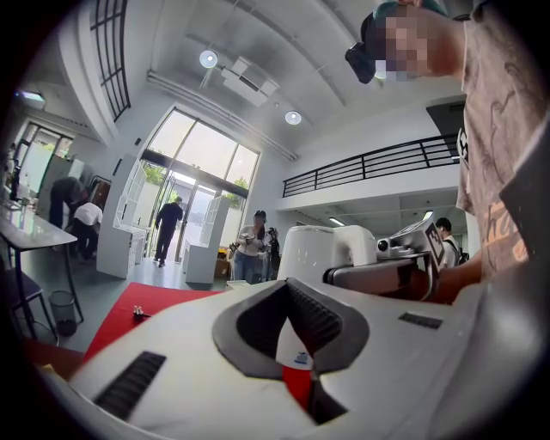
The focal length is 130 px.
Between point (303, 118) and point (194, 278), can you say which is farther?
point (303, 118)

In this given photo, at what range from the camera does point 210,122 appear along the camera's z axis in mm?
3100

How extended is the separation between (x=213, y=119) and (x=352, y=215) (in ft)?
17.18

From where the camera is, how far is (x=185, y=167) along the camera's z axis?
2801mm

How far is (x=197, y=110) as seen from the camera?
266.7 centimetres

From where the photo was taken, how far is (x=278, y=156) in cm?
469.2

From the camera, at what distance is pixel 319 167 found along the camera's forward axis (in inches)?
143.94

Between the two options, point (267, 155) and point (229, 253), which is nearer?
point (229, 253)

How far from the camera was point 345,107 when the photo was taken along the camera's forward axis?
3.10m

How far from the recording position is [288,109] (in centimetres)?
354.7

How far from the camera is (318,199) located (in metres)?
3.21

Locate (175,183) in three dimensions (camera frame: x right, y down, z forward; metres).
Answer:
(-2.671, -0.869, 2.724)

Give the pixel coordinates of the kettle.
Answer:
[323,250]

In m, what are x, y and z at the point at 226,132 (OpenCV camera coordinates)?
(-1.710, -2.687, 3.502)

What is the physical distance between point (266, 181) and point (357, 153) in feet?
9.43

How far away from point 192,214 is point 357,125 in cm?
513.9

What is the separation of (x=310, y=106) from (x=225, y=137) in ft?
9.48

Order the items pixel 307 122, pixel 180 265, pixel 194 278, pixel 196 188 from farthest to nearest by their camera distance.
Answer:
pixel 307 122 → pixel 196 188 → pixel 180 265 → pixel 194 278
